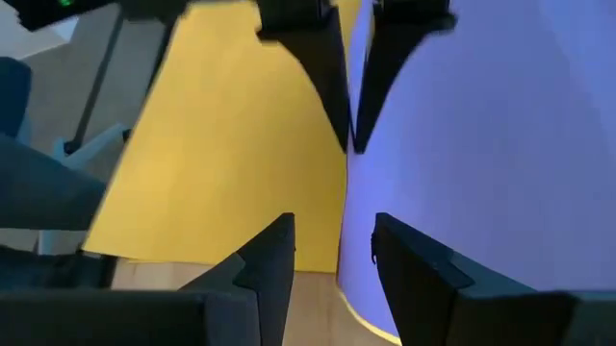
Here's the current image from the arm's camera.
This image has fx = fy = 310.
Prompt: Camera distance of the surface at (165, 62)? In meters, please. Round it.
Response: About 0.33 meters

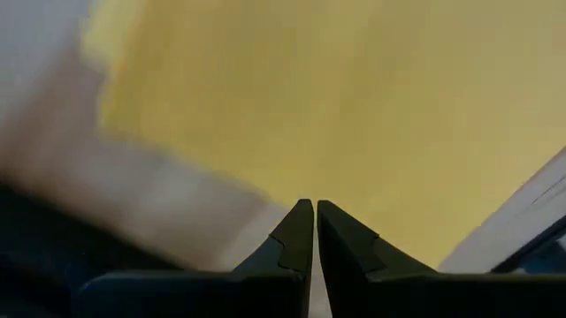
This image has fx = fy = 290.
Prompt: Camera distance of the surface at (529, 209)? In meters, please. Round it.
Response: About 0.21 meters

